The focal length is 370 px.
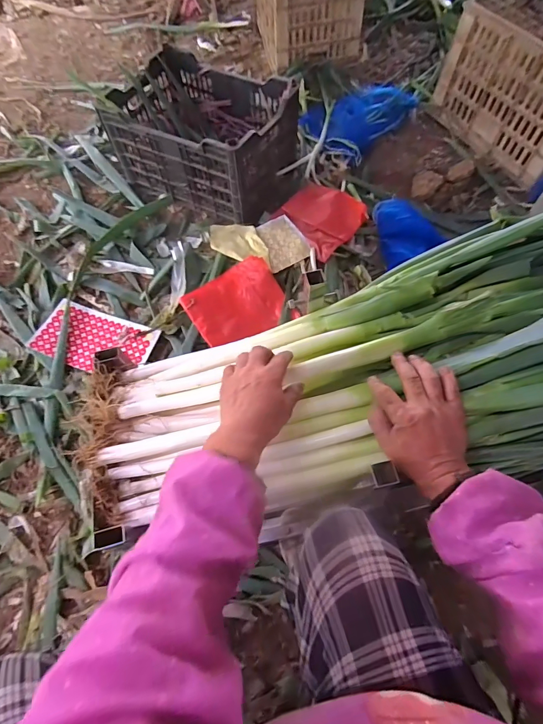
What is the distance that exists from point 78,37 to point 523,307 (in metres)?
2.190

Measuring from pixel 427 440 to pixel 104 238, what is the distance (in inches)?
42.30

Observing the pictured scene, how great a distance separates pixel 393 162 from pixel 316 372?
3.564ft

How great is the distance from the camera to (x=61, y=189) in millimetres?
1189

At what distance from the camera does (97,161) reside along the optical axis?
122.8 cm

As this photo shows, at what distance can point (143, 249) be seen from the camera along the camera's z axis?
1.092 m

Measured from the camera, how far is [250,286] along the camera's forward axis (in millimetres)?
1004

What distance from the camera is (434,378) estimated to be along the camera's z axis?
43.2 cm

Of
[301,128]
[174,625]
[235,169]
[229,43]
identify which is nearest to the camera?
[174,625]

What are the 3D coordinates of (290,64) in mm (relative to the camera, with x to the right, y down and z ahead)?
(69, -1107, 1396)

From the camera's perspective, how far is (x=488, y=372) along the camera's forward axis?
0.432 m

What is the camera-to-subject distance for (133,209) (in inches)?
45.76

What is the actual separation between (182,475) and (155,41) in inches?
77.19

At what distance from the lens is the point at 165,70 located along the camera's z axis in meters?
1.087

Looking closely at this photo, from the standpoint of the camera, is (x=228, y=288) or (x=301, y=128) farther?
(x=301, y=128)

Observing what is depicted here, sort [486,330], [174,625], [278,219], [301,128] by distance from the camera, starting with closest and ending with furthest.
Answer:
[174,625]
[486,330]
[278,219]
[301,128]

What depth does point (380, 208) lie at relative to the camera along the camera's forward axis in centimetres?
108.7

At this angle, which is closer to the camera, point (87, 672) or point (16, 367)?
point (87, 672)

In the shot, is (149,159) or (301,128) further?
(301,128)

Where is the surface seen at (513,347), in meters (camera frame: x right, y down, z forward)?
(0.269, -0.016, 0.416)

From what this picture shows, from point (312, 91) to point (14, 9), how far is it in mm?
1541

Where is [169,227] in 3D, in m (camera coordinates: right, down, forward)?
(-0.307, -0.406, 1.127)

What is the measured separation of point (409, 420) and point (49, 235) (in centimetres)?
116.7
